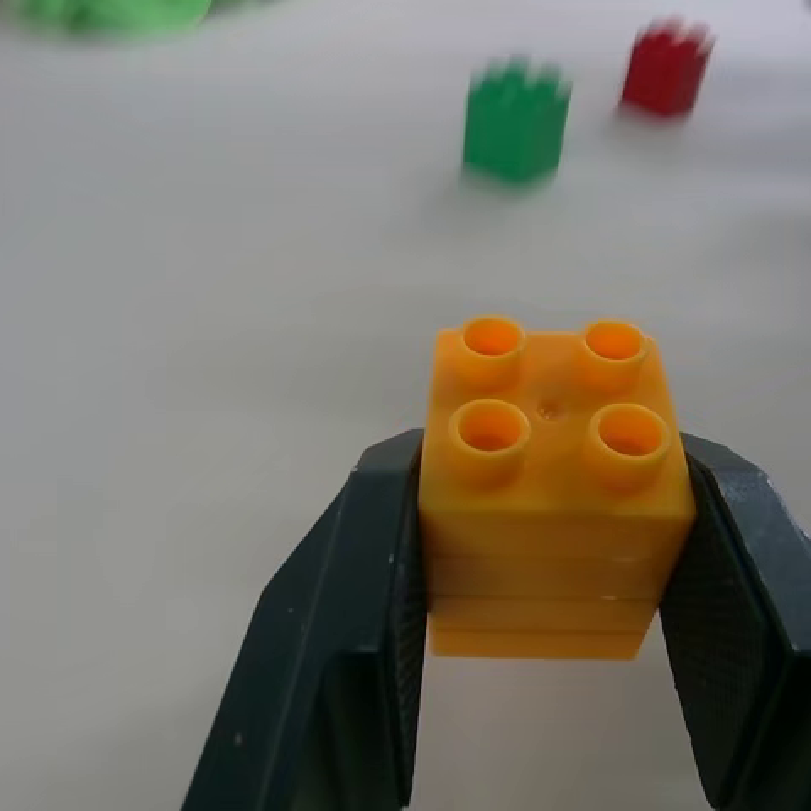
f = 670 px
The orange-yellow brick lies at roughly 77 mm from the camera.
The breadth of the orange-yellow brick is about 31 mm.
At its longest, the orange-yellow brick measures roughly 46 mm.
